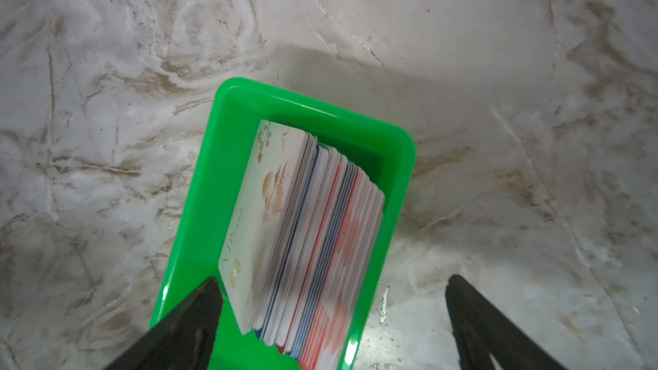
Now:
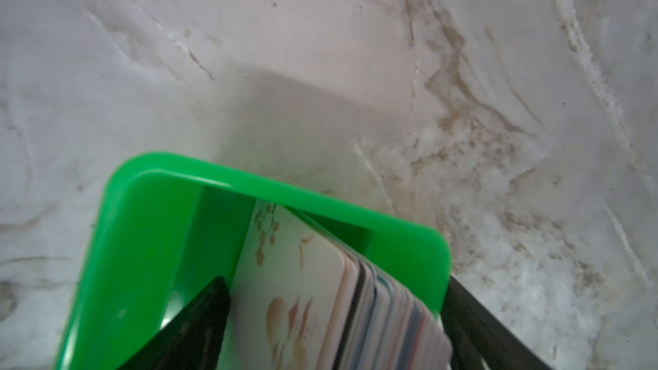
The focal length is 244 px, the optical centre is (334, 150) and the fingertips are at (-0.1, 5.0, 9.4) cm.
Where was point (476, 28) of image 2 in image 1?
out of view
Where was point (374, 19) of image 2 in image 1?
[512, 8]
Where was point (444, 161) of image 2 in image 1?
[593, 127]
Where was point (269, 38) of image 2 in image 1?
[424, 34]
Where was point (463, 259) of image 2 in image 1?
[623, 230]
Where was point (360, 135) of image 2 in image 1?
[499, 102]
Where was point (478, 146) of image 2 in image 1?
[638, 112]
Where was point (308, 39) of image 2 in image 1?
[454, 31]
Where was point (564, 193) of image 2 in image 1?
out of view
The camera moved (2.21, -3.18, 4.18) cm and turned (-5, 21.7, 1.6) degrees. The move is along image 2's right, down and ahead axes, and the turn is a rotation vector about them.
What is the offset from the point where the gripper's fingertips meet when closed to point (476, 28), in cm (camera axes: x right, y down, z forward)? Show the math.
Match in image 1: out of view, so can't triangulate
Depth ~ 12.0 cm
Right of the camera ~ 7.0 cm
Down from the camera ~ -5.6 cm
Offset = (right, down, depth) - fingertips = (7.0, -5.6, 12.0) - (-0.1, 5.0, 9.4) = (7.1, -10.6, 2.6) cm
Is that point where the fingertips would close? no
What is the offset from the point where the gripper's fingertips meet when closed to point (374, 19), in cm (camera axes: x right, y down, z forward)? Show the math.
Match in image 1: (512, 8)
Lens distortion: small
Corrected for the turn = (512, 8) rotated by (5, -21.7, -1.6) degrees = (398, 2)
Disparity in x = 398 - 374 = 24 px
Pixels from centre = 398 - 334 = 64 px
Depth = (focal length * move right - pixels from centre * move ahead) / disparity = (244 * 2.21 - 64 * 4.18) / 24 = (539.24 - 267.52) / 24 = 271.72 / 24 = 11.3 cm
Right of the camera ~ 1.8 cm
Down from the camera ~ -5.7 cm
Offset = (right, down, depth) - fingertips = (1.8, -5.7, 11.3) - (-0.1, 5.0, 9.4) = (1.9, -10.7, 1.9) cm
Is that point where the fingertips would close? no
